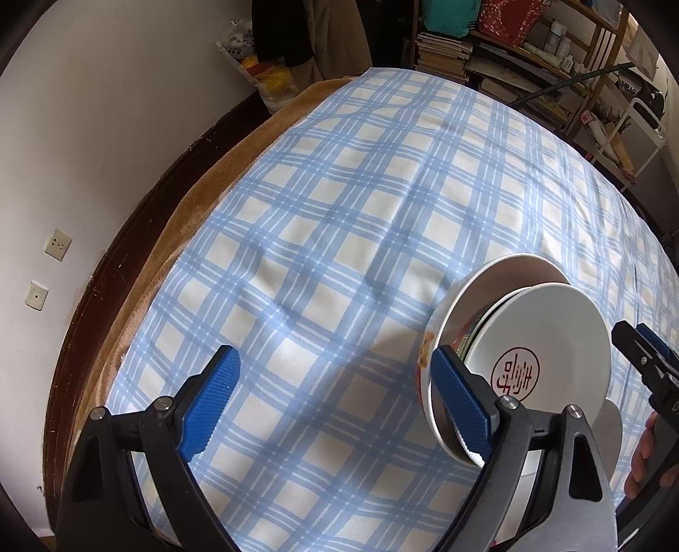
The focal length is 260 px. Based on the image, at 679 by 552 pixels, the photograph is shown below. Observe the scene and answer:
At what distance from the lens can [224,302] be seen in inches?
8.20

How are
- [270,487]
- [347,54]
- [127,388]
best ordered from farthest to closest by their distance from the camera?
[347,54]
[127,388]
[270,487]

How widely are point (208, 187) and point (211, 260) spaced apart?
200 mm

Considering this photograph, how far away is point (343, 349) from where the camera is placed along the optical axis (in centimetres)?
18.3

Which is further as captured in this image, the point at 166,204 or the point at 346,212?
the point at 166,204

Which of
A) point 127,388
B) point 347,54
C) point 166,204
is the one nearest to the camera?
point 127,388

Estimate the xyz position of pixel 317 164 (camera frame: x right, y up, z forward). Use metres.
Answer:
(-0.020, 0.117, 0.258)

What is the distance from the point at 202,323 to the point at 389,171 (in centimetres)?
22.2

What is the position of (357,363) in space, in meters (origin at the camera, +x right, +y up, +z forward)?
(0.015, -0.062, 0.178)

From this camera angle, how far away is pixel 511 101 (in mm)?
621

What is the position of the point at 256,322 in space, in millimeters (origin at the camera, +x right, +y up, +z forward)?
(-62, -36, 197)

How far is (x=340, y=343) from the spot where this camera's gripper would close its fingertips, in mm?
56

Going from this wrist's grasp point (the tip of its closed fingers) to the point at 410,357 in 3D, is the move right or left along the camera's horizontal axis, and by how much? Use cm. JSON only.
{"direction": "right", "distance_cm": 5.3}

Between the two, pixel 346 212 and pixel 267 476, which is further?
pixel 346 212

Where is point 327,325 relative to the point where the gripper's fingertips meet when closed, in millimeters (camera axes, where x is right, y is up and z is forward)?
(-6, -2, 61)

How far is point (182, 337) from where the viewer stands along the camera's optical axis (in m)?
0.20

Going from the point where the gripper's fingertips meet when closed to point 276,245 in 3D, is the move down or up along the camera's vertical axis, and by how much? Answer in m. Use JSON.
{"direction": "up", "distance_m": 0.062}

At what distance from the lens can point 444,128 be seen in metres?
0.26

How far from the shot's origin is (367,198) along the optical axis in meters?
0.23

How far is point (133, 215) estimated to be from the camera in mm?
723

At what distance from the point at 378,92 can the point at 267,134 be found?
0.600 ft

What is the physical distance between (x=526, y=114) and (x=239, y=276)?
110.1 cm

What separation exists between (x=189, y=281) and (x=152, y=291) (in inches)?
2.24

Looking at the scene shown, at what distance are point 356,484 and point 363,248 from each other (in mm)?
185

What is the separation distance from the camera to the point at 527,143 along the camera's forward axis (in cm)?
25.3

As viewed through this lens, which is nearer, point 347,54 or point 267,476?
point 267,476

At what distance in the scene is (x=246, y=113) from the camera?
0.92 m
